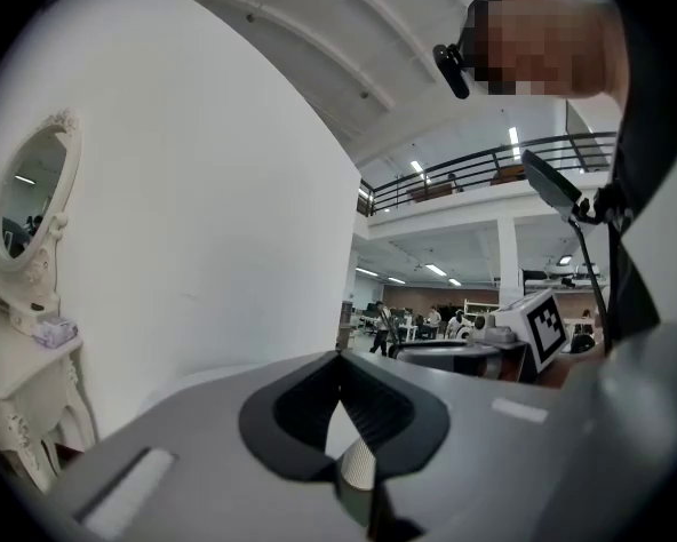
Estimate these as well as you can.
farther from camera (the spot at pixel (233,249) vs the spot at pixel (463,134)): spot at pixel (463,134)
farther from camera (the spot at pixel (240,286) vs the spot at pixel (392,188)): spot at pixel (392,188)
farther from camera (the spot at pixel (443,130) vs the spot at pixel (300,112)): spot at pixel (443,130)
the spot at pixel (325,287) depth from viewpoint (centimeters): 96.7
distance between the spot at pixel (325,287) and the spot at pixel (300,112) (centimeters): 110.6
